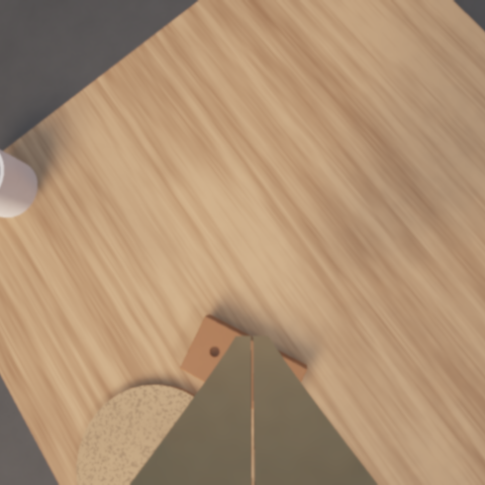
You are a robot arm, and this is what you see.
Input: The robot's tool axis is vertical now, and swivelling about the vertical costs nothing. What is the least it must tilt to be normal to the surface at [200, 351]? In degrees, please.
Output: approximately 0 deg
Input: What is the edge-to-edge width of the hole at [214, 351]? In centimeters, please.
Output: approximately 0.6 centimeters
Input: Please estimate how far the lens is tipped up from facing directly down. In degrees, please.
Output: approximately 12 deg
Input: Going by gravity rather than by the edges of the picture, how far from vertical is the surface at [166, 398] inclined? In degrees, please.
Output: approximately 90 deg
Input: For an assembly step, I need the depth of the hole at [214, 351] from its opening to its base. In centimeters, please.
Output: approximately 0.3 centimeters
